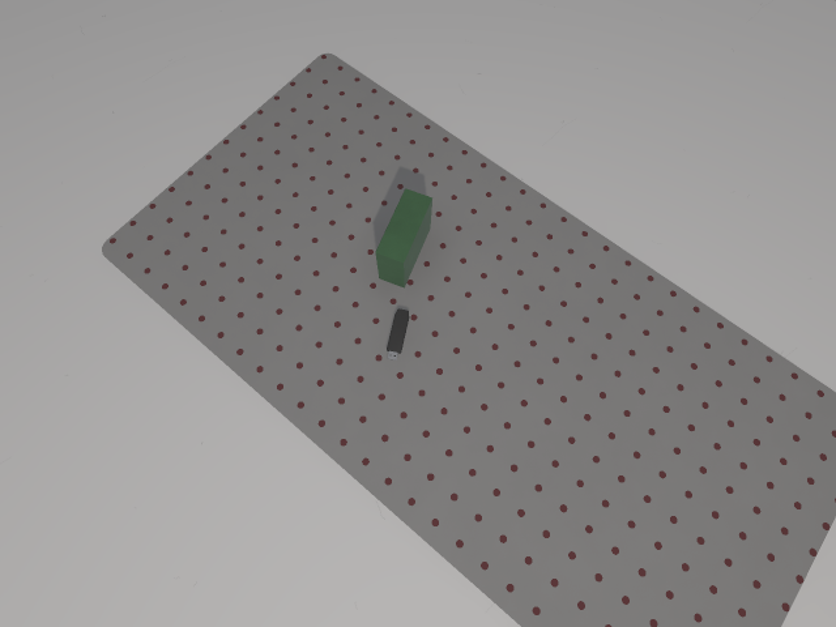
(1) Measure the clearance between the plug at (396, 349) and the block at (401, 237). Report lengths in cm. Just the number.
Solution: 2.2
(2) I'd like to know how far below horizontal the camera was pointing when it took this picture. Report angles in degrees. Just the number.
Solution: 71
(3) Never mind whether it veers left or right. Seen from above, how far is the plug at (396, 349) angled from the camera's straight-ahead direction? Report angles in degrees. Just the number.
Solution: 9
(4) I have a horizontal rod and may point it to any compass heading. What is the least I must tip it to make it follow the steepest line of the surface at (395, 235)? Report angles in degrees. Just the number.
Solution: 0
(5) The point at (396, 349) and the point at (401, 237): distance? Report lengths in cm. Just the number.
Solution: 9.5
